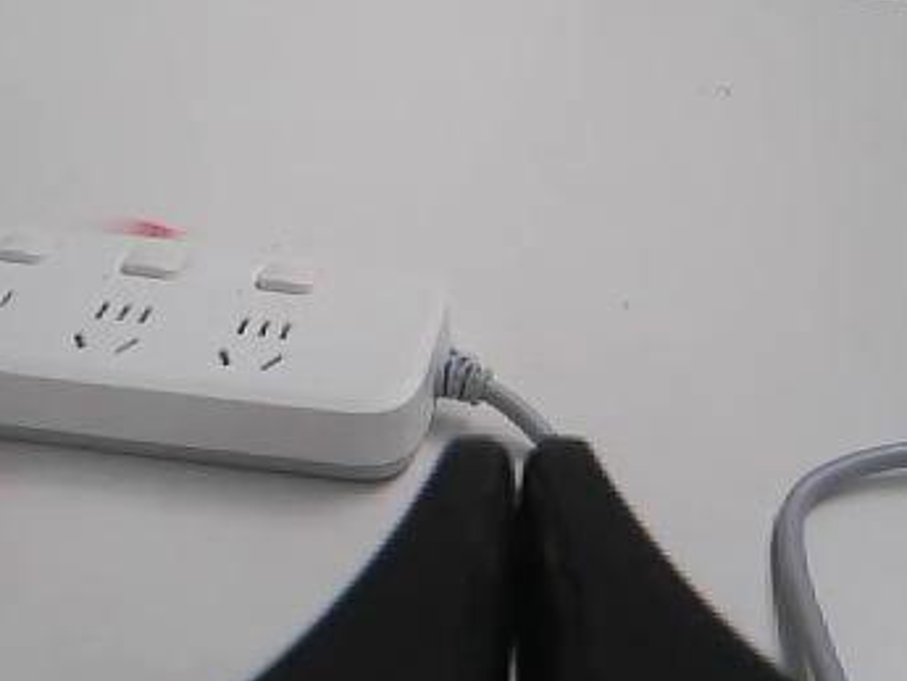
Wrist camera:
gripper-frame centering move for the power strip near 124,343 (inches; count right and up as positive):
(-4, -3)
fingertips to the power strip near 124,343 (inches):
11
